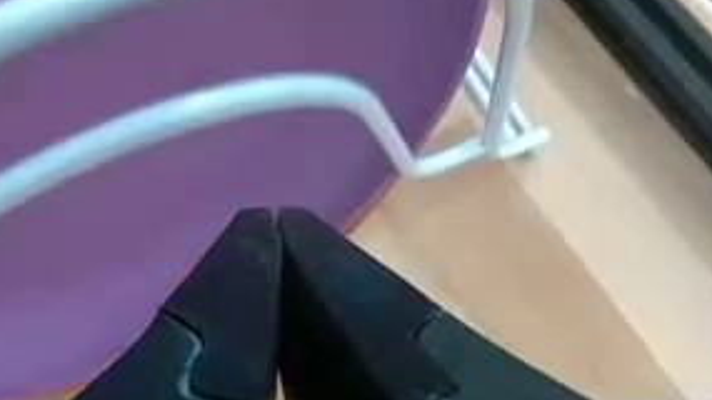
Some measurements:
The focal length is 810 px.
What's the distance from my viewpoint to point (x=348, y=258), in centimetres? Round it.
9 cm or so.

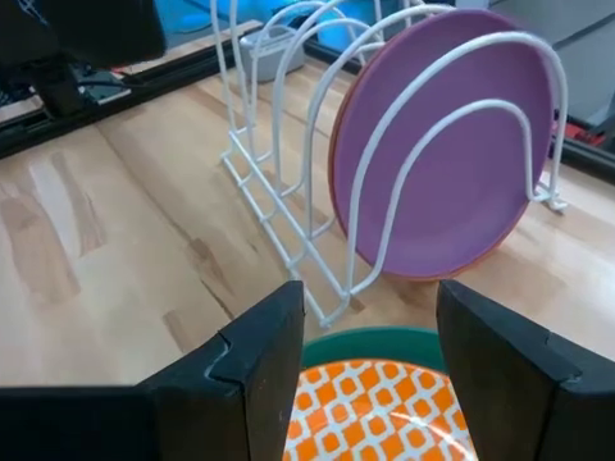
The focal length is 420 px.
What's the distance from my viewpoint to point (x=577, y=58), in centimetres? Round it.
227 cm or so.

